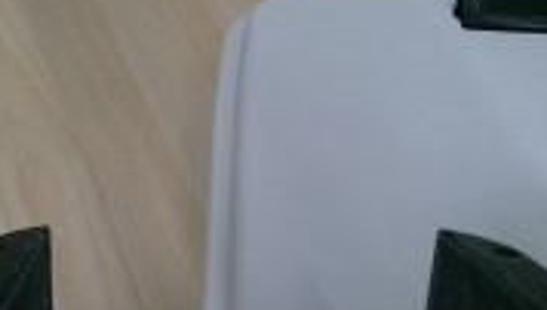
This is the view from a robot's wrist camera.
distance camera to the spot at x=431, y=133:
15.6 centimeters
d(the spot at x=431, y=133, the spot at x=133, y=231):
7.4 centimeters
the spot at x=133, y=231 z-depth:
16.4 centimeters
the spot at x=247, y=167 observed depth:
14.7 centimeters
